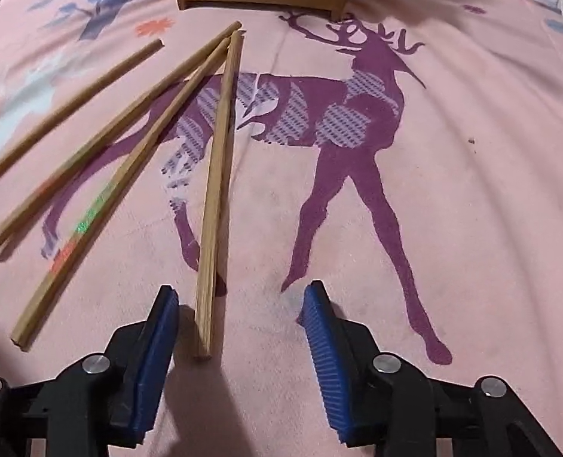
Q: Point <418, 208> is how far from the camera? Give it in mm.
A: 145 mm or so.
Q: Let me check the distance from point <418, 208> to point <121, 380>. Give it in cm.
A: Around 12.5 cm, point to point.
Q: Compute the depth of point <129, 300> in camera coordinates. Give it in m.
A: Point <129, 300> sits about 0.127 m away.
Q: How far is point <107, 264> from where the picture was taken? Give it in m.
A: Roughly 0.135 m.
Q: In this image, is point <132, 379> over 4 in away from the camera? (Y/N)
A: N
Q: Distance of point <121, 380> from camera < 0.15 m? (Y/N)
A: Y
